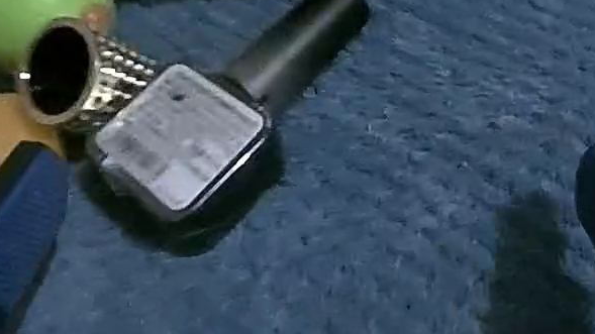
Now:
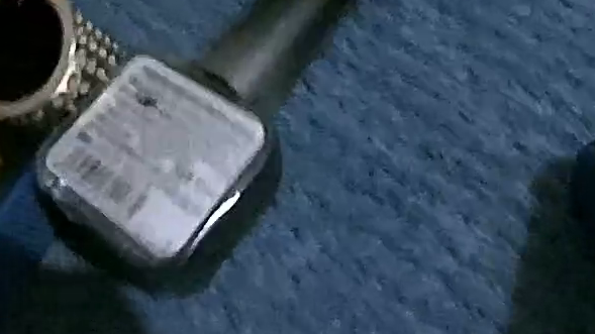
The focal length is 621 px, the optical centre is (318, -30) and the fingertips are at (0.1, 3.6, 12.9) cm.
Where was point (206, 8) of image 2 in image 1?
[232, 34]
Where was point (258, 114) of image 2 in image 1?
[264, 107]
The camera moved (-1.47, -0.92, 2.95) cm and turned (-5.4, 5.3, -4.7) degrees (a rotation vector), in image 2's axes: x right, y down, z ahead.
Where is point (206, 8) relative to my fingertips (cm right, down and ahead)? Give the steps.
In image 1: (232, 34)
Lens distortion: small
Without the rotation = (232, 34) rotated by (5.4, -5.3, 4.7) degrees = (170, -34)
Shift in y = -34 - 8 = -42 px
Pixels from centre = -34 - (-30) = -4 px
Depth = (focal length × move down - pixels from centre × move ahead) / shift = (621 × (-0.92) - (-4) × 2.95) / (-42) = (-571.32 - (-11.8)) / (-42) = -559.52 / (-42) = 13.3 cm
Right of the camera = (x - centre x) × depth / focal length = (206 - 318) × 13.3 / 621 = -2.4 cm
Down from the camera = (y - centre y) × depth / focal length = (8 - (-30)) × 13.3 / 621 = 0.8 cm
Offset = (right, down, depth) - fingertips = (-2.4, 0.8, 13.3) - (0.1, 3.6, 12.9) = (-2.5, -2.8, 0.4) cm
Would closing now pinch that exact spot? no
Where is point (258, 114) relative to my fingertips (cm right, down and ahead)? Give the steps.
In image 1: (264, 107)
Lens distortion: small
Without the rotation = (264, 107) rotated by (5.4, -5.3, 4.7) degrees = (198, 41)
Shift in y = 41 - 114 = -73 px
Pixels from centre = 41 - (-30) = 71 px
Depth = (focal length × move down - pixels from centre × move ahead) / shift = (621 × (-0.92) - 71 × 2.95) / (-73) = (-571.32 - 209.45) / (-73) = -780.77 / (-73) = 10.7 cm
Right of the camera = (x - centre x) × depth / focal length = (258 - 318) × 10.7 / 621 = -1.0 cm
Down from the camera = (y - centre y) × depth / focal length = (114 - (-30)) × 10.7 / 621 = 2.5 cm
Offset = (right, down, depth) - fingertips = (-1.0, 2.5, 10.7) - (0.1, 3.6, 12.9) = (-1.1, -1.1, -2.2) cm
Would closing now pinch that exact spot? maybe
